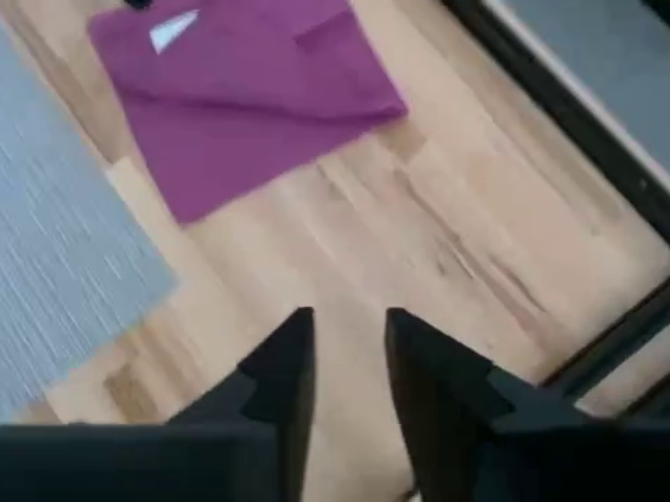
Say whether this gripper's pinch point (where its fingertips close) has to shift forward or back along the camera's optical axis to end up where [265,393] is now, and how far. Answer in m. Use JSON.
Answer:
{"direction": "back", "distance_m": 0.045}

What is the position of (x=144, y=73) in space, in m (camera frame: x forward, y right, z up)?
(0.415, -0.179, 0.167)

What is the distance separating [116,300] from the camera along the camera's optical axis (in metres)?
0.382

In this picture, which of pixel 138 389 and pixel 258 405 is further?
pixel 138 389

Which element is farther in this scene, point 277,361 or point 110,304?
point 110,304

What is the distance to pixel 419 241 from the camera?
0.390 m

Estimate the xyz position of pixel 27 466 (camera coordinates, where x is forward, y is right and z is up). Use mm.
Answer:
(34, -24, -17)

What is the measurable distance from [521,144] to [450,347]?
1.209ft

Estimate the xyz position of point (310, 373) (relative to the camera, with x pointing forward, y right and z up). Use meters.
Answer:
(0.087, -0.005, -0.023)

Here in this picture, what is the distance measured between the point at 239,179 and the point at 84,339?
0.192 meters

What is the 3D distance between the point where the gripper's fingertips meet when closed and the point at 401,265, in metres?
0.282

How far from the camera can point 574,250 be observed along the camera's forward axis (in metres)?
0.389

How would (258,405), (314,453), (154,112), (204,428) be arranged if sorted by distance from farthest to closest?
(154,112)
(314,453)
(258,405)
(204,428)

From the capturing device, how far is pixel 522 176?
1.311ft

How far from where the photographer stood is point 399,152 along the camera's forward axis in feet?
1.322

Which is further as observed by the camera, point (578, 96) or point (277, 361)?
point (578, 96)

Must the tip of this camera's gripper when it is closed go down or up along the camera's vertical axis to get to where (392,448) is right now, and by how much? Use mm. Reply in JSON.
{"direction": "down", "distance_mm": 139}

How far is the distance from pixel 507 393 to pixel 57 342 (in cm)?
41.1

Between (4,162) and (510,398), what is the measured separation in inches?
19.00

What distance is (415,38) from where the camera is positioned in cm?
42.0

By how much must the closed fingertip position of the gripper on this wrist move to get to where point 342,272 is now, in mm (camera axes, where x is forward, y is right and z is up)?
(276, 1, 1)

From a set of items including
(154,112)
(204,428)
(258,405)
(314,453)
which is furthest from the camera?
(154,112)

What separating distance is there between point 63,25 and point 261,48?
0.198 metres

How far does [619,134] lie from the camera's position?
0.392m

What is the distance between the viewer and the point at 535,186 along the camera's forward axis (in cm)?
39.8

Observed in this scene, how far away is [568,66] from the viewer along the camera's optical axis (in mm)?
1280

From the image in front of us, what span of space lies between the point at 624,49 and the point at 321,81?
49.95 inches
